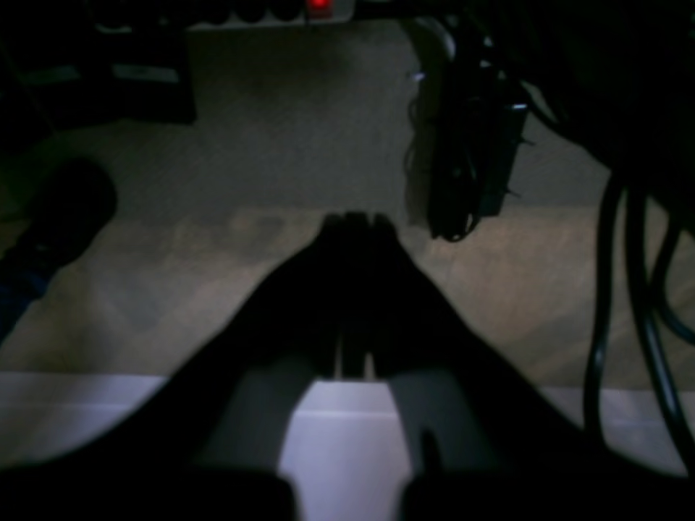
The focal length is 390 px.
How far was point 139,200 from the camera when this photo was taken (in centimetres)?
80.1

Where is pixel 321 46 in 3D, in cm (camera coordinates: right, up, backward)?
(-4.1, 32.9, -60.7)

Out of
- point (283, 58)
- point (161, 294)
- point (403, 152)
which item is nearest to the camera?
point (283, 58)

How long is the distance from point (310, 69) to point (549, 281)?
681 mm

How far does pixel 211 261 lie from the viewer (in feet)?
2.94

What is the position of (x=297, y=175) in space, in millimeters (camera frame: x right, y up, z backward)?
(-94, 161, -748)

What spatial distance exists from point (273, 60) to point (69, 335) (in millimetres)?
976

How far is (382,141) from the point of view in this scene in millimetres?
697

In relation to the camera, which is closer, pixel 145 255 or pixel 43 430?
pixel 145 255

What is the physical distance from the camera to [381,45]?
602mm

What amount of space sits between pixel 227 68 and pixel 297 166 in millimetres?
197

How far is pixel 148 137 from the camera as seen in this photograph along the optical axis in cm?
71.6

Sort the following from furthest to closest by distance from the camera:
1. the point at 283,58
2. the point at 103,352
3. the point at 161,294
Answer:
1. the point at 103,352
2. the point at 161,294
3. the point at 283,58

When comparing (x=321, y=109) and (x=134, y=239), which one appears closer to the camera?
(x=321, y=109)

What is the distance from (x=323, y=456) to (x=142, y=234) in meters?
0.71

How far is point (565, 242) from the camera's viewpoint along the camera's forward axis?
32.52 inches

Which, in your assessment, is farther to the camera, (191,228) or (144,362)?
(144,362)

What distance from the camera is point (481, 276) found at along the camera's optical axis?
892 mm

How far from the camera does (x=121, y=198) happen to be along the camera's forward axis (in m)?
0.80

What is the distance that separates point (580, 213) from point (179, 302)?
93.3 cm

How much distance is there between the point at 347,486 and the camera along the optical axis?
38.88 inches

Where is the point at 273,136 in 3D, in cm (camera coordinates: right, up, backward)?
(-13.2, 22.1, -70.2)

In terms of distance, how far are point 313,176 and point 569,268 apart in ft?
1.95
